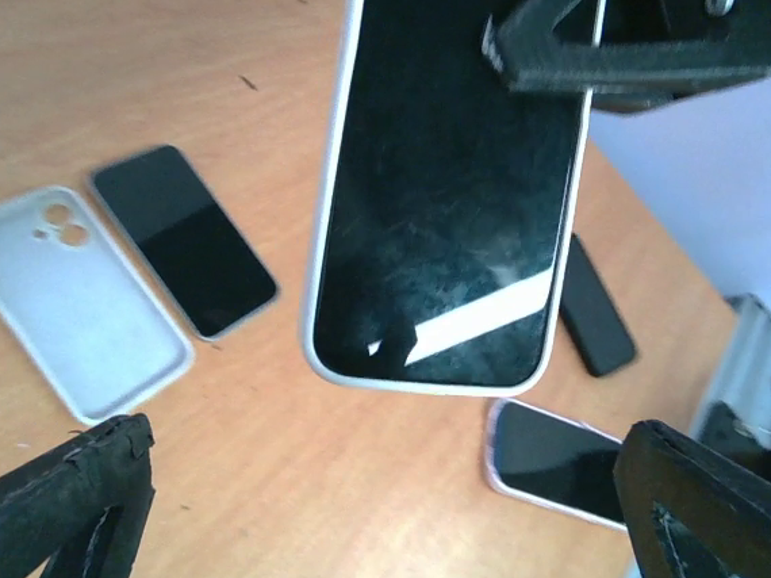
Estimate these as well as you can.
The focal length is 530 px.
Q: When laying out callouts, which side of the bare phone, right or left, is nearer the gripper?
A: right
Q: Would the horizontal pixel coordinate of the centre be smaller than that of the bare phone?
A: no
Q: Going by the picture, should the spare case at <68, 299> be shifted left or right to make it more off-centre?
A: left
